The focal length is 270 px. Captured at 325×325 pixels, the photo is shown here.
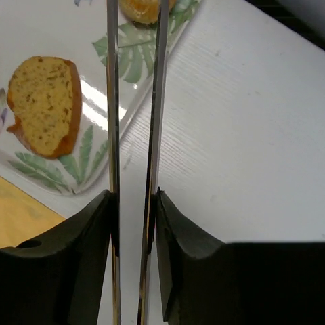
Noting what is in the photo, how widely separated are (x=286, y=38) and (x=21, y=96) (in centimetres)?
30.1

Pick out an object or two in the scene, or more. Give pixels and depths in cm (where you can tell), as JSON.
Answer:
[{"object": "small bun", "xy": [137, 7]}, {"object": "bread slice", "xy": [42, 105], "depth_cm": 26.6}, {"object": "tray", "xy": [57, 180], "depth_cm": 29.3}]

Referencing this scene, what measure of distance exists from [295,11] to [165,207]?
31.1 centimetres

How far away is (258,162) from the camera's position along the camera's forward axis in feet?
1.03

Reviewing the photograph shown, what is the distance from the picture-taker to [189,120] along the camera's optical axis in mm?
307

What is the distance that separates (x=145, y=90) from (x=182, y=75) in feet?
0.15

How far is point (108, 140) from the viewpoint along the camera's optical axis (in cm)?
28.7

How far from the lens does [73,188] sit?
295mm

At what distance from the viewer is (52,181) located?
0.961 feet

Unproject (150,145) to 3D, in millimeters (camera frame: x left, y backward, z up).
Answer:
(14, -304, 19)

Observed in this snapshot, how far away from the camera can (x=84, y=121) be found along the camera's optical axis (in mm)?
293

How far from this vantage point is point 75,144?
293mm

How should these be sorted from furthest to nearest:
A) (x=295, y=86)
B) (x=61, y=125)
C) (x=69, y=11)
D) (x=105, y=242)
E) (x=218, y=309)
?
(x=295, y=86), (x=69, y=11), (x=61, y=125), (x=105, y=242), (x=218, y=309)

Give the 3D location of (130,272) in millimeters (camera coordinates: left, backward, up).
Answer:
(37, -303, -128)

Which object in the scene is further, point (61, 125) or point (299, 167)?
point (299, 167)

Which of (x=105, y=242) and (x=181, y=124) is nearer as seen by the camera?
(x=105, y=242)

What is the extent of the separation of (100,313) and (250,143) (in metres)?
0.26

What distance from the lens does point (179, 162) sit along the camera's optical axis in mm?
307
